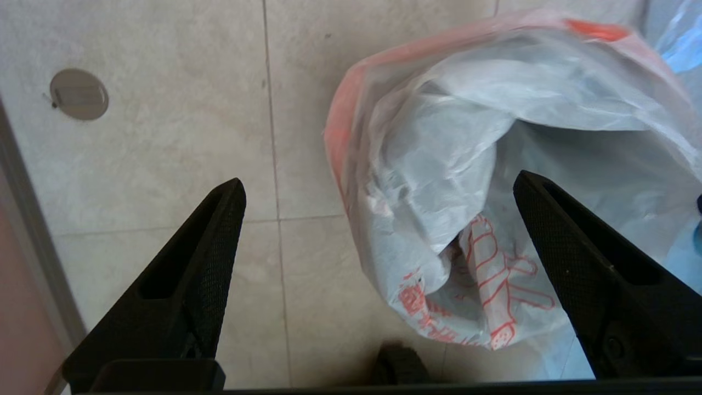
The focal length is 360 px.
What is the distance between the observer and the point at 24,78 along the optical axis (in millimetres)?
414

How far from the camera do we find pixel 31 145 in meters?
0.439

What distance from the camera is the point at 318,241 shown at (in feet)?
1.829

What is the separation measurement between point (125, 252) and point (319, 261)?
0.283 m

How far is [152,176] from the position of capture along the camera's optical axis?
0.480 m

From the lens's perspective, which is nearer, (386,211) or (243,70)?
(386,211)

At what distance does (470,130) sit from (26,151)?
0.528 metres

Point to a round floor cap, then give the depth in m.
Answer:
(78,94), 0.430 m

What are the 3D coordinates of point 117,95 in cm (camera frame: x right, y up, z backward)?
(-28.9, 13.3, -43.9)

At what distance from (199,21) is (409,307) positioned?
0.408m

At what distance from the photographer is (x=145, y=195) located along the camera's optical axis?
1.600ft

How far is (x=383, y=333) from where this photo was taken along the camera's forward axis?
65.6cm

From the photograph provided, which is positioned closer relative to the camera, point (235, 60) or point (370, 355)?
point (235, 60)

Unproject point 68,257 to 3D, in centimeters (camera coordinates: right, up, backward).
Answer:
(-39.9, -7.7, -50.2)

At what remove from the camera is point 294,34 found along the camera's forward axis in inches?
17.62

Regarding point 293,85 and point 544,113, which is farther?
point 293,85

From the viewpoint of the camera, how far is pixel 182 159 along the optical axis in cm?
47.9

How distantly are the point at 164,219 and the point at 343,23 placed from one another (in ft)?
1.192
